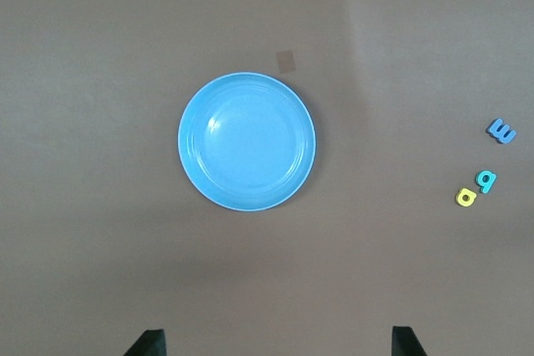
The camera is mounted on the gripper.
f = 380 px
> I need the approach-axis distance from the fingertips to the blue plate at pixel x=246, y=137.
40.7 cm in the pointing direction.
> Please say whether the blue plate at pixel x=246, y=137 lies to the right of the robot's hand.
No.
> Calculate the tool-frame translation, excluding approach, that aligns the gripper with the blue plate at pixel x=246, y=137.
The gripper should go 7.7 cm to the left and 10.6 cm up.
